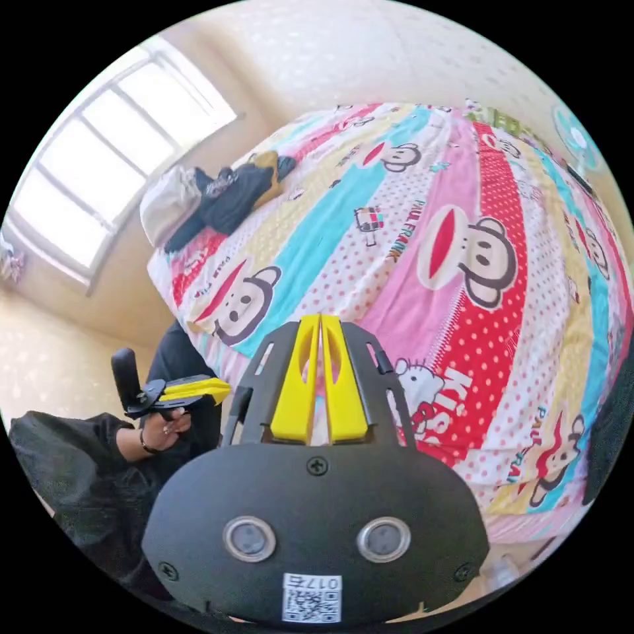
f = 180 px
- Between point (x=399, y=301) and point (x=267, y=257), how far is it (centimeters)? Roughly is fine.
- 26 centimeters
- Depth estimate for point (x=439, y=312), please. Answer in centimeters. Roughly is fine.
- 21 centimeters
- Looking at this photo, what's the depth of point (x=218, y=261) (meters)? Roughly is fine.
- 0.41 meters
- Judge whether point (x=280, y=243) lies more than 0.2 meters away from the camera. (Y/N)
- Y
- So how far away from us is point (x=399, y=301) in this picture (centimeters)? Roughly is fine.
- 24 centimeters
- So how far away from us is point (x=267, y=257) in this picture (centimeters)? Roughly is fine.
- 35 centimeters
